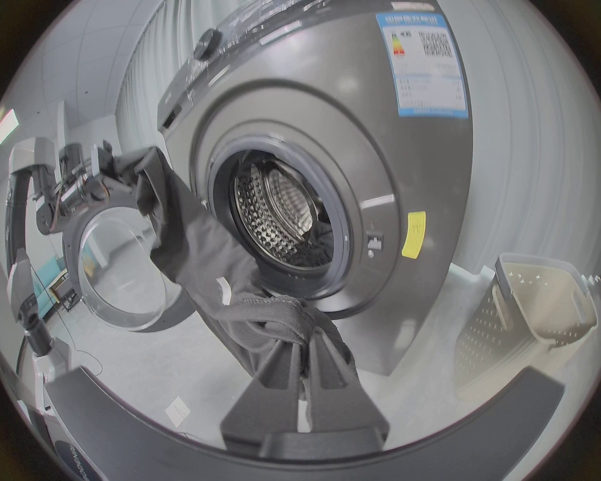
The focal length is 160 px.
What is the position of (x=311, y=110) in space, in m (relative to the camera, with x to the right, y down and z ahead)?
(0.012, -0.144, 0.150)

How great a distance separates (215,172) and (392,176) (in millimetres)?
298

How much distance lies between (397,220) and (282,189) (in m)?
0.469

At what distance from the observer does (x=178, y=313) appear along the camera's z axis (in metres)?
0.387

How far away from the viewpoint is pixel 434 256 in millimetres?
159

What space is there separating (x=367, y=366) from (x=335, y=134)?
1.800 feet

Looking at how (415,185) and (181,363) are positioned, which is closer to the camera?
(415,185)

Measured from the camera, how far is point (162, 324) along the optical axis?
368 millimetres

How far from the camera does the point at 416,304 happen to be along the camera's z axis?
0.664 ft

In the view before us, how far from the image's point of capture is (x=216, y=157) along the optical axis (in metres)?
0.259

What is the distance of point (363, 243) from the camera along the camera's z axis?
0.686 ft

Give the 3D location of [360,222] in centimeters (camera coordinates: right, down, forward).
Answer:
(7.4, -2.2, 19.7)

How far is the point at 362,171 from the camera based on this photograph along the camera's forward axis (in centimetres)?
16.4

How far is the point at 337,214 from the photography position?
20.4cm

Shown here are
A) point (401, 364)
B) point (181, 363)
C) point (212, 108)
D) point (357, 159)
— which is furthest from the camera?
point (181, 363)

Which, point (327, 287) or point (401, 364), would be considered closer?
point (327, 287)

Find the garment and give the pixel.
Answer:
(207, 251)

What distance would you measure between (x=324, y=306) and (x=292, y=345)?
269 millimetres
